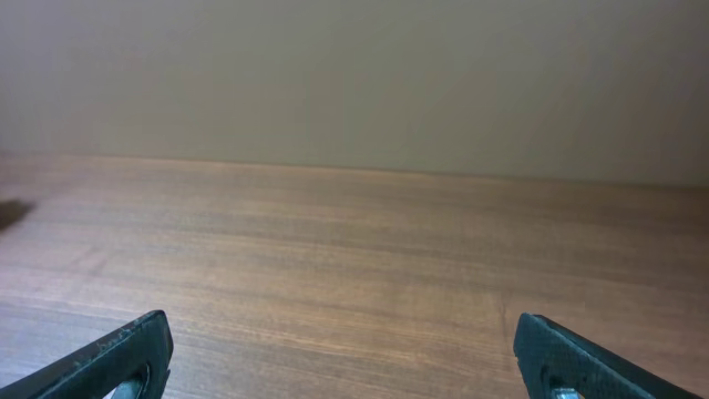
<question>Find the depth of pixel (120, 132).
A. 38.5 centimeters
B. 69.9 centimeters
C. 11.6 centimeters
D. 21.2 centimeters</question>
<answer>B</answer>
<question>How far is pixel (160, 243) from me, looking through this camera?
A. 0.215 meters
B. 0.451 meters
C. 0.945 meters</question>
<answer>B</answer>
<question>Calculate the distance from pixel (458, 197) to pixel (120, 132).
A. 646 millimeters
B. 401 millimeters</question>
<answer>A</answer>
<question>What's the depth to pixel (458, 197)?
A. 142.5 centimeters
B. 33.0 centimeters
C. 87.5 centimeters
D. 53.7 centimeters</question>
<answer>D</answer>
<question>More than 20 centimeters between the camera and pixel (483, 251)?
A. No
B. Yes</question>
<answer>B</answer>
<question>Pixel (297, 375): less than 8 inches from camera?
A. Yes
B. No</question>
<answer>B</answer>
